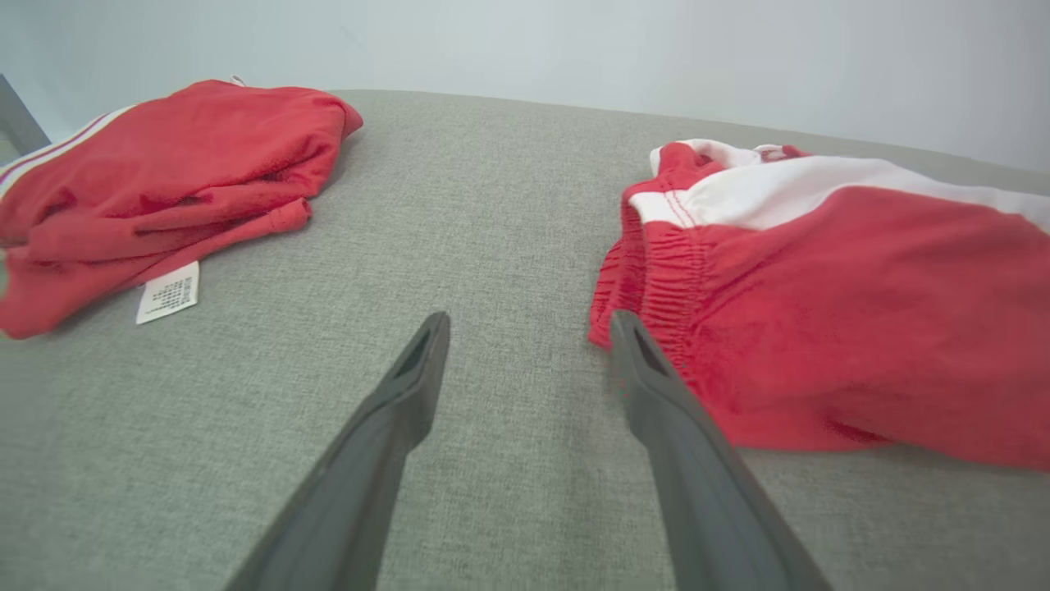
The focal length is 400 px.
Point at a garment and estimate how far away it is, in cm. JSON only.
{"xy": [819, 328], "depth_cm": 14.0}
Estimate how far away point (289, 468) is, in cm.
14.2
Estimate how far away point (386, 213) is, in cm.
23.3
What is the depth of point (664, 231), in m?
0.15
